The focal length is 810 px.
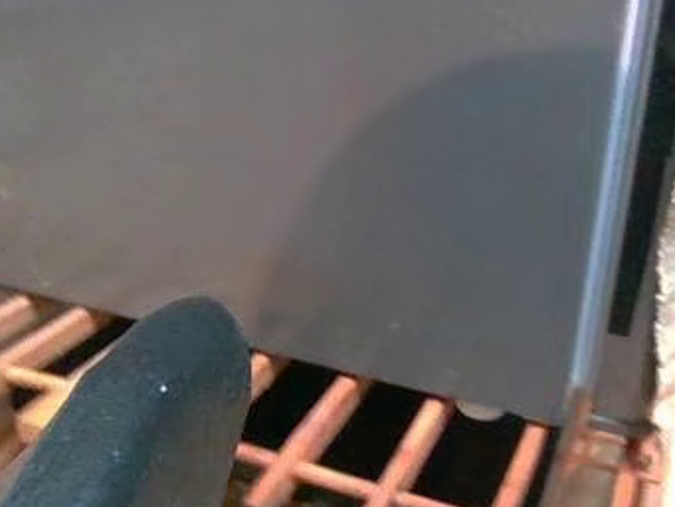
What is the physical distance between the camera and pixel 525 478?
13.63 inches

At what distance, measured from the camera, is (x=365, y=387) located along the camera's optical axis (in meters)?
0.407

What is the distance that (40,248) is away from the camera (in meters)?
0.470

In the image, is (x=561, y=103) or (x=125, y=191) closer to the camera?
(x=561, y=103)

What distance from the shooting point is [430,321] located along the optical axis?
14.57 inches

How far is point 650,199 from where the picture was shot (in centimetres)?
30.7

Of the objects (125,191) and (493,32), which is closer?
(493,32)

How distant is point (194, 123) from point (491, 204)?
5.68 inches

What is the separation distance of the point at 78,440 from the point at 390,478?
0.296 meters

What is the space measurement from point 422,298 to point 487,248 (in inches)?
1.71

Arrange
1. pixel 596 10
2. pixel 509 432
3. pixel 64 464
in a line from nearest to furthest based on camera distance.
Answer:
pixel 64 464 < pixel 596 10 < pixel 509 432

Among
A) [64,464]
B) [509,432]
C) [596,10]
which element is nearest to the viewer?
[64,464]

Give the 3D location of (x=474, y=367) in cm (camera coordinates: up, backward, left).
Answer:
(-5.3, -37.1, -6.4)

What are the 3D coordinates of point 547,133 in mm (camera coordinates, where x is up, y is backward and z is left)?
(46, -303, -80)

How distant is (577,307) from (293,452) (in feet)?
0.460

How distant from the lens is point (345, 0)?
319 millimetres

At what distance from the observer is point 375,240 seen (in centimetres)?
36.3

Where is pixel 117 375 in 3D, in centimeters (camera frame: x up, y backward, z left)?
(-1.1, -7.7, 2.0)

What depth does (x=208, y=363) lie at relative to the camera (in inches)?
3.39

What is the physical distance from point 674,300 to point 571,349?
54 millimetres

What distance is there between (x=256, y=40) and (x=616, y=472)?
245mm

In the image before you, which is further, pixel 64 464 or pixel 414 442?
pixel 414 442

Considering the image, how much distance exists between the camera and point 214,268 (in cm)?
41.6
